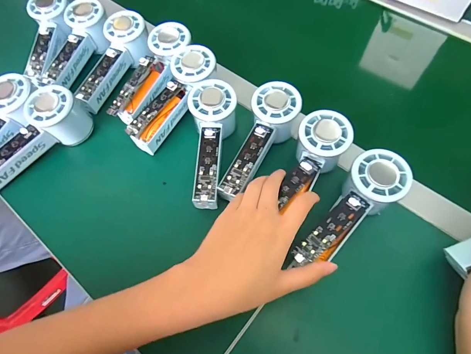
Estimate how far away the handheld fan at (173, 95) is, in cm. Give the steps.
Edge pixels: (205, 46), (137, 147)
Actual size ≈ 15.7 cm
Size in pixels = sqrt((205 - 137)^2 + (147 - 46)^2) = 122 px
Focal length ≈ 300 px
Depth = focal length * actual size / size in pixels = 300 * 15.7 / 122 = 38.6 cm
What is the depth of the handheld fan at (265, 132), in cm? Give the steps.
Edge pixels: (279, 81), (231, 200)
Actual size ≈ 15.5 cm
Size in pixels = sqrt((279 - 231)^2 + (200 - 81)^2) = 128 px
Depth = focal length * actual size / size in pixels = 300 * 15.5 / 128 = 36.3 cm
